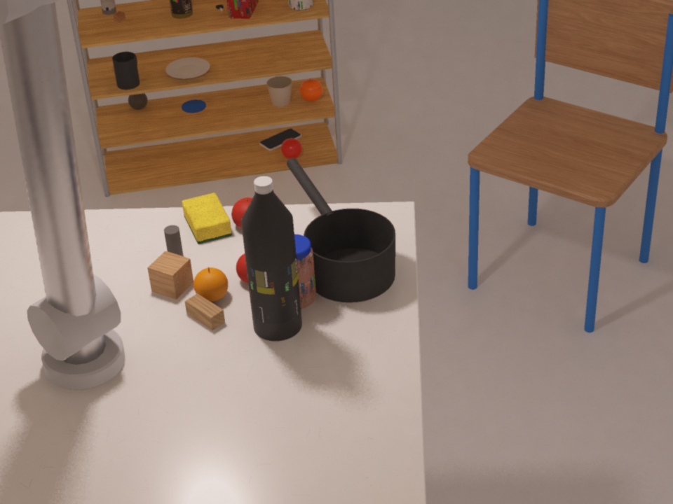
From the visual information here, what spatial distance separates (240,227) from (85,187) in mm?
1935

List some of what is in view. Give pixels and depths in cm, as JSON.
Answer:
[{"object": "bottle", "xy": [271, 264], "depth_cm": 209.6}, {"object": "cylinder", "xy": [173, 239], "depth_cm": 236.9}]

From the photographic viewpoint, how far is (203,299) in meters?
2.256

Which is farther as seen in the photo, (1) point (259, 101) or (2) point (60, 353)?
(1) point (259, 101)

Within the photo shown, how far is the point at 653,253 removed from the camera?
12.486 feet

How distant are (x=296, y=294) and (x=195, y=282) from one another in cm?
21.8

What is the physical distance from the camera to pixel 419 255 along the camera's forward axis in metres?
3.859

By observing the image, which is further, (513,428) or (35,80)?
(513,428)

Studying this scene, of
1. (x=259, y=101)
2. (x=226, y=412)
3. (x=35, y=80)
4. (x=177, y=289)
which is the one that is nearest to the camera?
(x=35, y=80)

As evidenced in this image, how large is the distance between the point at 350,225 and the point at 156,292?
0.387 m

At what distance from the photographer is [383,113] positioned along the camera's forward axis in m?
4.561

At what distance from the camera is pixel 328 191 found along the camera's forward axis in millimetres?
4169

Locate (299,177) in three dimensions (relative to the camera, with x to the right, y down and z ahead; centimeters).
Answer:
(-7.2, -14.5, 241.4)

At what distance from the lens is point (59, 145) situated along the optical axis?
1840 millimetres

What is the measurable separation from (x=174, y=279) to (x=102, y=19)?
1974mm

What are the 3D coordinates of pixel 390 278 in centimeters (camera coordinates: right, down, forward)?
(9.9, 4.9, 229.2)

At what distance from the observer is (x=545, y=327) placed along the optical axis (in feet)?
11.654

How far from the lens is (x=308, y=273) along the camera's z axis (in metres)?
2.225
